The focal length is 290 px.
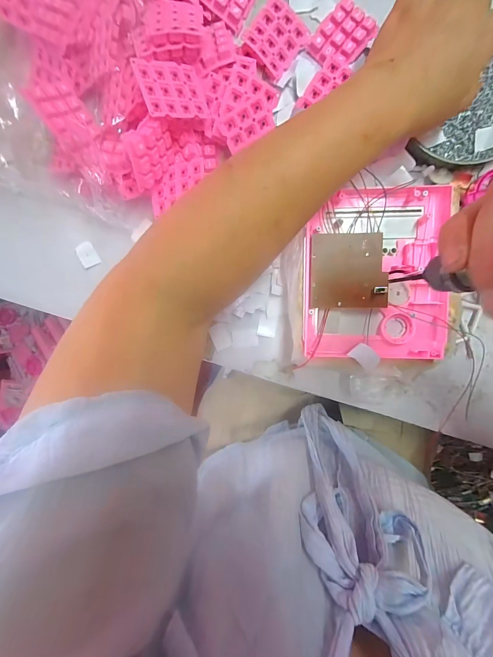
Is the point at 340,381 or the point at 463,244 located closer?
the point at 463,244

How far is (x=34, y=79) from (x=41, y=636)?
1.527 ft

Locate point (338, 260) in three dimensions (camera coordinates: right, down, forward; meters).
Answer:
(0.091, -0.067, 0.288)

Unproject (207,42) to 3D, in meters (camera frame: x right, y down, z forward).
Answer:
(-0.037, -0.273, 0.278)

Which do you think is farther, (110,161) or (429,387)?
(429,387)

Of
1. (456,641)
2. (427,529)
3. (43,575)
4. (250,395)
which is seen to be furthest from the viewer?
(250,395)

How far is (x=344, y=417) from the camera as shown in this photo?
0.394 m

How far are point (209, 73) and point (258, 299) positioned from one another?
225 mm

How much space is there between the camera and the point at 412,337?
289 millimetres

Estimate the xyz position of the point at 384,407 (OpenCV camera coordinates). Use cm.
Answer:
(15.7, 9.1, 33.3)

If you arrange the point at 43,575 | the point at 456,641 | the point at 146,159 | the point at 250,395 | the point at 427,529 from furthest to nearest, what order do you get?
the point at 250,395 > the point at 146,159 > the point at 427,529 > the point at 456,641 > the point at 43,575

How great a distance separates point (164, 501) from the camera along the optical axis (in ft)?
0.458

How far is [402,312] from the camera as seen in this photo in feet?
0.942

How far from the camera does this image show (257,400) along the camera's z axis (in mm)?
398

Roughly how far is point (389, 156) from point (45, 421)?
0.357 metres

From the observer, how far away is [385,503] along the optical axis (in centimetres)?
23.1

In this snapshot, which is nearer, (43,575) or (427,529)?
(43,575)

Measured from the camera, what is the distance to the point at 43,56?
305mm

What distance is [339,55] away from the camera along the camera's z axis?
0.294 m

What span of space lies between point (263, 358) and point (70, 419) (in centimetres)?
23.2

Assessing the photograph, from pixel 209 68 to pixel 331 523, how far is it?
407 millimetres

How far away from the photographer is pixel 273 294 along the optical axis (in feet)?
1.074

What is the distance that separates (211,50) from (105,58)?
0.325 feet
